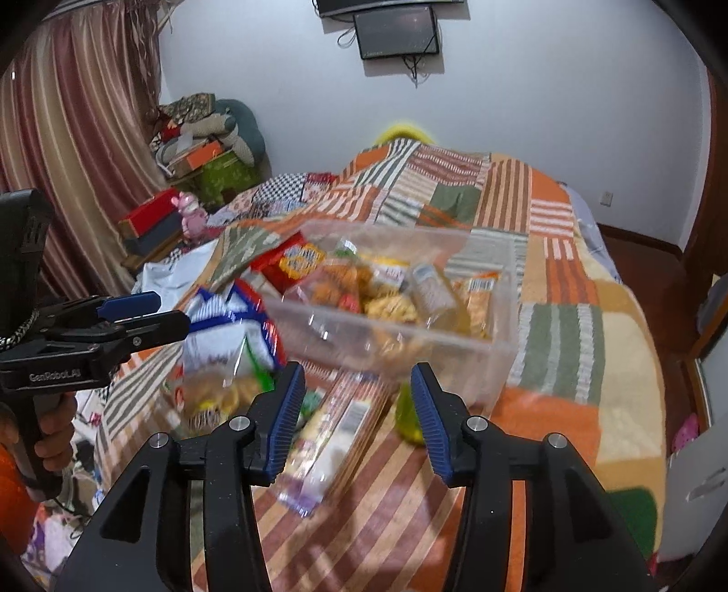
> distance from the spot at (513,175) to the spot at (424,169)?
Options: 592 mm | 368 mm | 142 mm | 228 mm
228 mm
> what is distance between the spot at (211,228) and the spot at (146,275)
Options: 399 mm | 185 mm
399 mm
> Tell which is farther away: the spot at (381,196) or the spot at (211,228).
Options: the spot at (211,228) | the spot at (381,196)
the spot at (211,228)
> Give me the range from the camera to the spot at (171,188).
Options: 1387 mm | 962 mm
962 mm
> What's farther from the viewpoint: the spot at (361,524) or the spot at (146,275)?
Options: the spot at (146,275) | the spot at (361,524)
the spot at (146,275)
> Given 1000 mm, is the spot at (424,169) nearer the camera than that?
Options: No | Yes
Yes
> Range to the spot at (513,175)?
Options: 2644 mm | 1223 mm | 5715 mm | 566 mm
566 mm
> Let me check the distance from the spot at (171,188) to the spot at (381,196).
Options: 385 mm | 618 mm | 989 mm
989 mm
